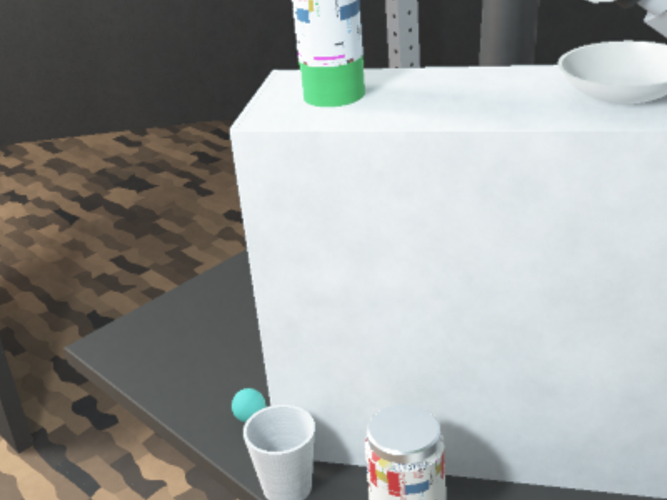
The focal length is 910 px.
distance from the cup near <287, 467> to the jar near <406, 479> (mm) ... 141
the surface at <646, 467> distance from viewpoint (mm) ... 924
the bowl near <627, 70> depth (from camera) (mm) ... 843
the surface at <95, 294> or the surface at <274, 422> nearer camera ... surface at <274, 422>
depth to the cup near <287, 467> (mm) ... 926
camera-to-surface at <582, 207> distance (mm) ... 791
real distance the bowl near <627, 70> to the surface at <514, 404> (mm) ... 336
